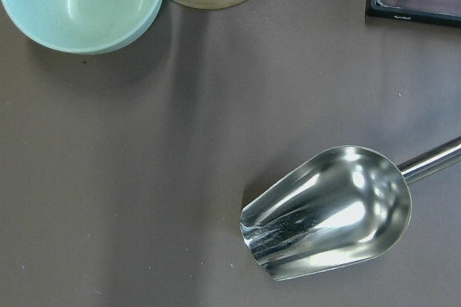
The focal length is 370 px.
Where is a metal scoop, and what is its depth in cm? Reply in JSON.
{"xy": [330, 213], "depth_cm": 31.9}
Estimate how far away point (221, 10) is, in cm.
35.2
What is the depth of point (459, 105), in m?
0.350
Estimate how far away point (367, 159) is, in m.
0.307
